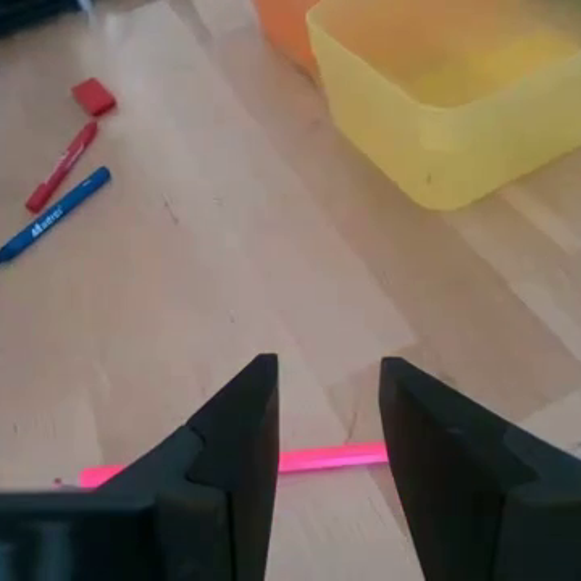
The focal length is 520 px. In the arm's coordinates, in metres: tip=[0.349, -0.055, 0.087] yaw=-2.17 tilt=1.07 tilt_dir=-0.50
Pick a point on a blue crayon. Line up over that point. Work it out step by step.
Blue crayon: pixel (50, 217)
Going straight down, the gripper lands at: (372, 516)
Error right in the image ~ -0.168 m
Error up in the image ~ 0.171 m
Image right, in the arm's axes = (cos(yaw), sin(yaw)) = (cos(-2.17), sin(-2.17)) = (-0.564, -0.826)
Image up, in the arm's axes = (-sin(yaw), cos(yaw)) = (0.826, -0.564)
Move = error right * image right + error up * image up = -0.168 * (-0.564, -0.826) + 0.171 * (0.826, -0.564) = (0.236, 0.042) m
New position = tip + move = (0.349, -0.055) + (0.236, 0.042) = (0.585, -0.013) m
Distance to move = sqrt(0.236**2 + 0.042**2) = 0.240 m
Lined up to begin with (within 0.02 m)? 0.240 >= 0.02, so no
